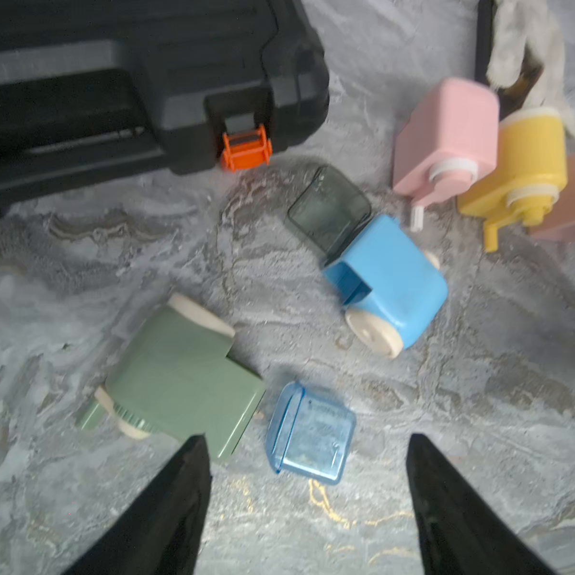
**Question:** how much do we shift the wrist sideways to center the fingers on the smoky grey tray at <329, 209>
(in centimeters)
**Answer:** Right: 1.8 centimeters.

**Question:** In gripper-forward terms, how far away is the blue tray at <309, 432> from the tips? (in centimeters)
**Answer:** 9.0 centimeters.

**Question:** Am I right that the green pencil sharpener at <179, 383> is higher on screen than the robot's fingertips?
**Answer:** Yes.

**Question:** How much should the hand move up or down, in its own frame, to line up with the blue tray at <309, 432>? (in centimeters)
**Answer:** Down: 10.6 centimeters.

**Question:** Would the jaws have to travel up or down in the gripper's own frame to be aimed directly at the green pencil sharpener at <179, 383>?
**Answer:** Down.

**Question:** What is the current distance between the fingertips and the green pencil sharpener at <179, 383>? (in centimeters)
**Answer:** 11.6 centimeters.

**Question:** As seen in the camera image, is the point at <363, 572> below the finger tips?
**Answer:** Yes.

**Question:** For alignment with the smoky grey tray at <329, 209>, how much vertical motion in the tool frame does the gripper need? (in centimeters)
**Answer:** Up: 0.5 centimeters.

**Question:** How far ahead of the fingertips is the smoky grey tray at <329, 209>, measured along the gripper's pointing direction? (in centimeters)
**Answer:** 21.5 centimeters.

